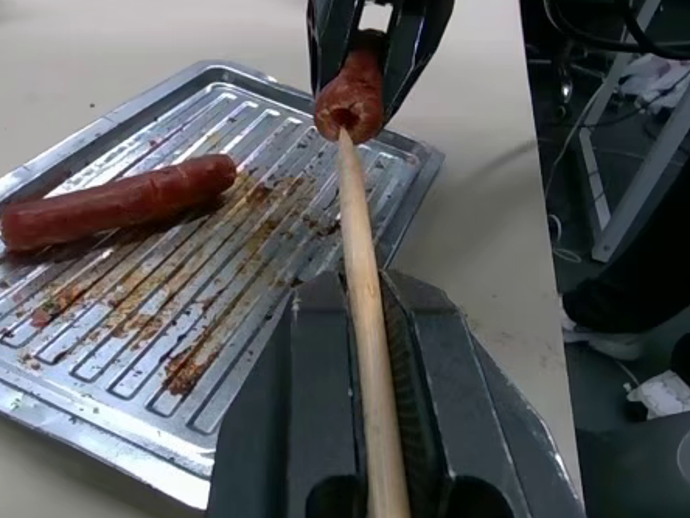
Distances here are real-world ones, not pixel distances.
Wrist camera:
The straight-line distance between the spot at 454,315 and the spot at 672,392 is 146.2 centimeters.
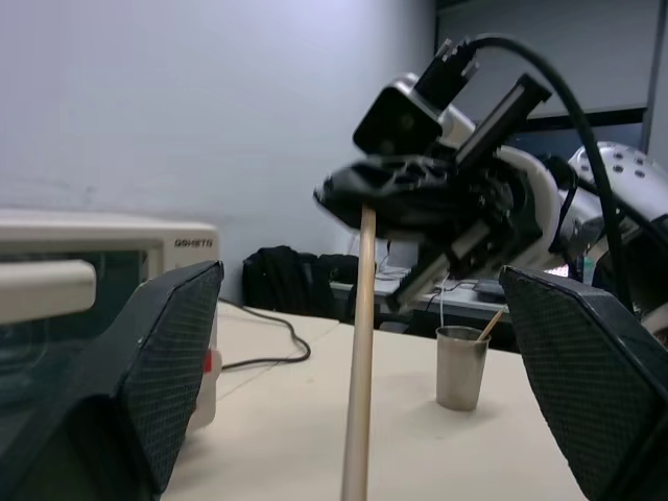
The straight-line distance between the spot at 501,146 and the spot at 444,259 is 6.0 centimeters.
